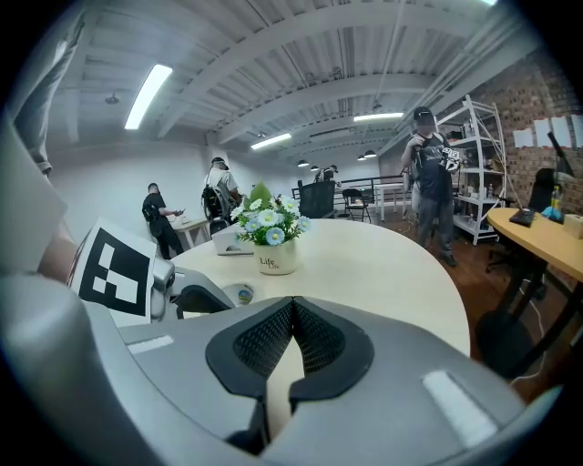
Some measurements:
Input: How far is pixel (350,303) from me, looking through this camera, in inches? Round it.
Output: 8 in.
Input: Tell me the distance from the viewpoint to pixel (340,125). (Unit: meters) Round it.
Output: 3.38 m.
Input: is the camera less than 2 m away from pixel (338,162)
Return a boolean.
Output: False
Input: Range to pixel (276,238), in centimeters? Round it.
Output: 26 cm.
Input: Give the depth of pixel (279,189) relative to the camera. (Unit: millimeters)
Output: 4984 mm.
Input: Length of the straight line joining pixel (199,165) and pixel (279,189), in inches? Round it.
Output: 111 in.
